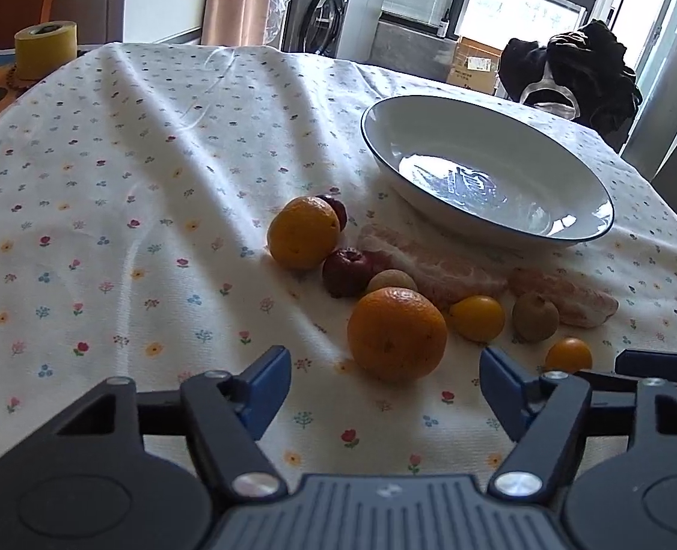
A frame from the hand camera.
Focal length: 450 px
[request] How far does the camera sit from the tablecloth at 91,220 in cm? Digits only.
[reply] 23.7
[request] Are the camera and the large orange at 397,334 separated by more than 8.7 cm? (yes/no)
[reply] yes
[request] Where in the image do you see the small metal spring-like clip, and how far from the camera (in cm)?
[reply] not in frame
